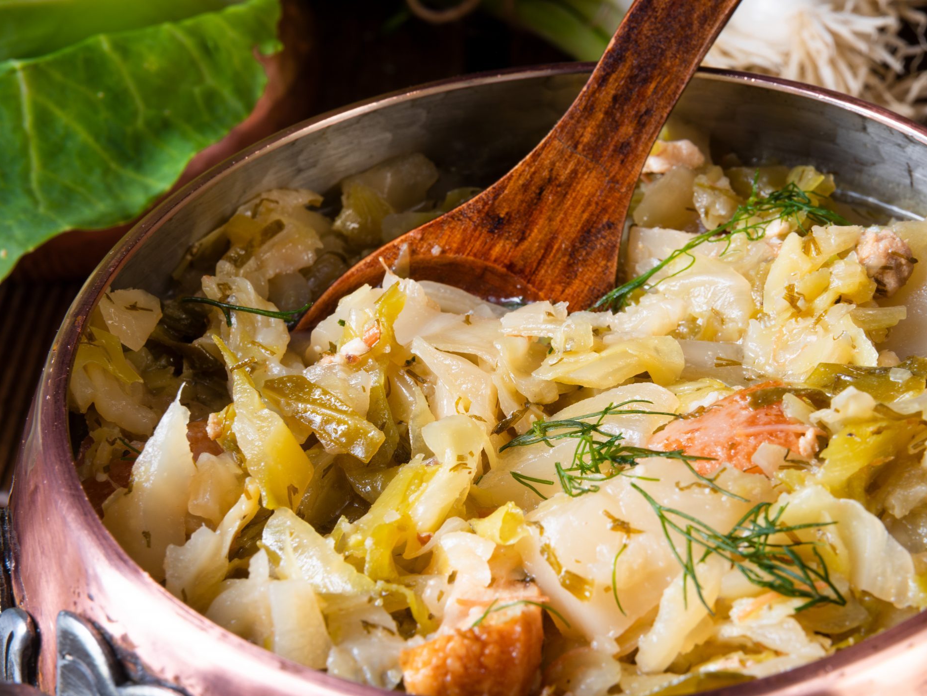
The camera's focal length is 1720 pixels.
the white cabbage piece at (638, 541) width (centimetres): 3.2
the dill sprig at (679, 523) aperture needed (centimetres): 3.2
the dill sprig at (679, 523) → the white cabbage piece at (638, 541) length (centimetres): 0.8
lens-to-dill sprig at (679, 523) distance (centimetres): 31.8
